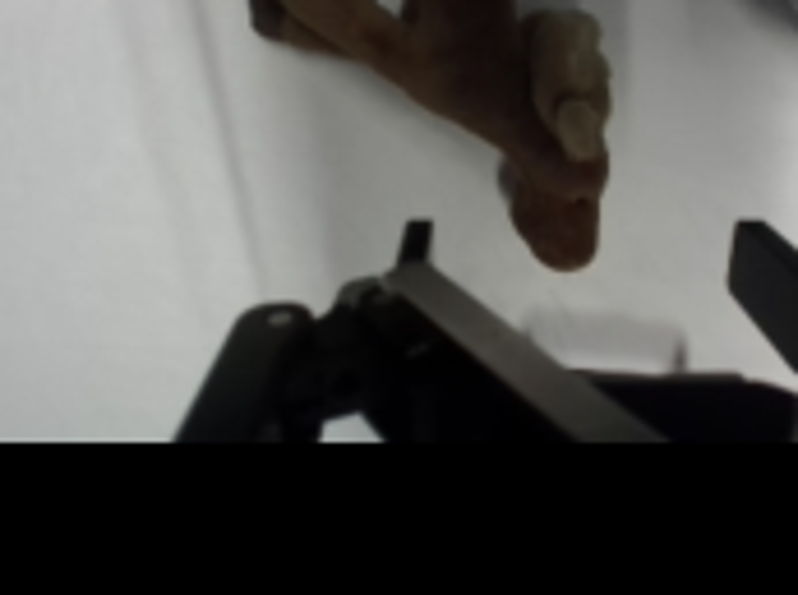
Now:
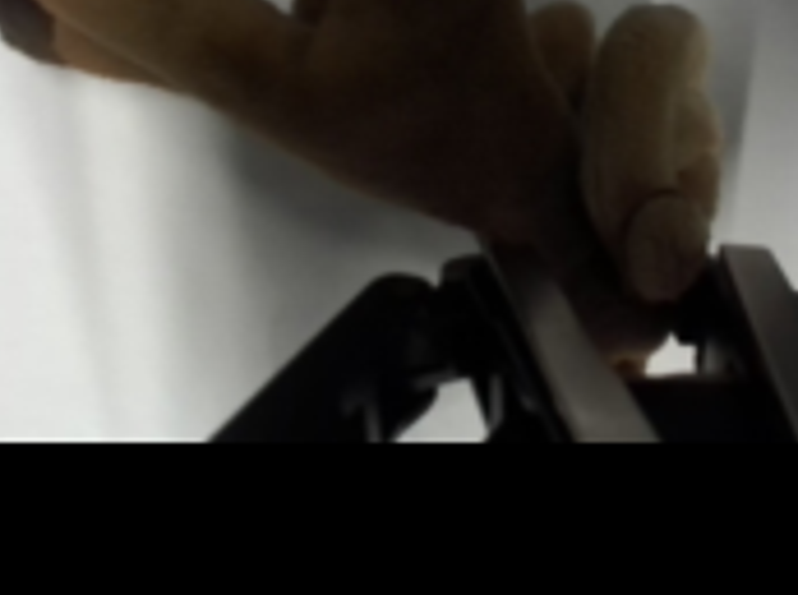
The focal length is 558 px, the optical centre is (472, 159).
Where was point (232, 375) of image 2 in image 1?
[391, 219]
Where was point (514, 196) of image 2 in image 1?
[531, 95]
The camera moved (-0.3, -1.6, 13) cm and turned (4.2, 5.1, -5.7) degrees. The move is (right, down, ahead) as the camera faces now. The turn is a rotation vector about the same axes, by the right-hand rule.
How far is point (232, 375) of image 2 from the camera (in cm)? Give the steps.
Same point in image 1: (391, 219)
Lens distortion: small
With the camera's turn undone = (391, 219) rotated by (-4.2, -5.1, 5.7) degrees = (331, 251)
Disparity in y = 251 - 375 = -124 px
Pixels from centre = 251 - 159 = 92 px
Depth = (focal length * move down - pixels from centre * move ahead) / disparity = (558 * (-1.6) - 92 * 13) / (-124) = (-892.8 - 1196) / (-124) = -2088.8 / (-124) = 16.8 cm
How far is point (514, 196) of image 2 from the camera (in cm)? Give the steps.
Same point in image 1: (531, 95)
Lens distortion: small
With the camera's turn undone = (531, 95) rotated by (-4.2, -5.1, 5.7) degrees = (485, 140)
Disparity in y = 140 - 196 = -56 px
Pixels from centre = 140 - 159 = -19 px
Depth = (focal length * move down - pixels from centre * move ahead) / disparity = (558 * (-1.6) - (-19) * 13) / (-56) = (-892.8 - (-247)) / (-56) = -645.8 / (-56) = 11.5 cm
